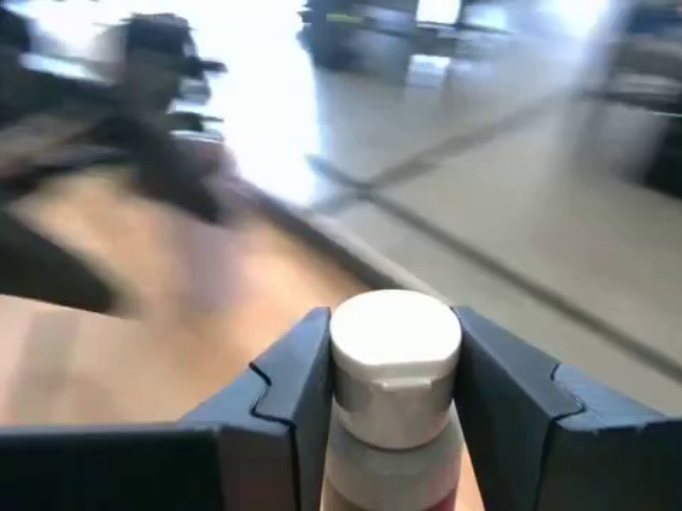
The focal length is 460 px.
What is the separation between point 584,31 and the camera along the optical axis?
4.128 metres

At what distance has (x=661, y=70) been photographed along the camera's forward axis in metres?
2.189

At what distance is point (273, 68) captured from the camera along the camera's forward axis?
346.6 cm

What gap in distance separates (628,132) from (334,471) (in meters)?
3.269

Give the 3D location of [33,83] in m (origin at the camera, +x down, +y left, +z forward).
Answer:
(-0.064, 0.114, 0.173)

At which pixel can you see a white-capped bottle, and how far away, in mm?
(392, 372), 84 mm

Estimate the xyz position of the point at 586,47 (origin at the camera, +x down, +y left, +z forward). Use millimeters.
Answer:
(-1877, -2213, 4043)

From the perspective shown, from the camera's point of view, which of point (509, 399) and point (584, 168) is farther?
point (584, 168)

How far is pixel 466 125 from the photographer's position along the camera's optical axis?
2.768 meters

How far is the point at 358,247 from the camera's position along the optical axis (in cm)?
46.5

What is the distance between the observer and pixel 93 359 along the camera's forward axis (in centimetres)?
36.8

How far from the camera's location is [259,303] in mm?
422

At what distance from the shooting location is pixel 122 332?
15.37 inches

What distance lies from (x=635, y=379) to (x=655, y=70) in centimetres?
168.2

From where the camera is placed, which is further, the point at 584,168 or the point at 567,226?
the point at 584,168

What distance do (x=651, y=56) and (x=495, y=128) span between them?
84.7 cm

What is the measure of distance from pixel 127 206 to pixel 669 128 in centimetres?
239.7

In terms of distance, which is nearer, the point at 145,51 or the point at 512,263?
the point at 145,51
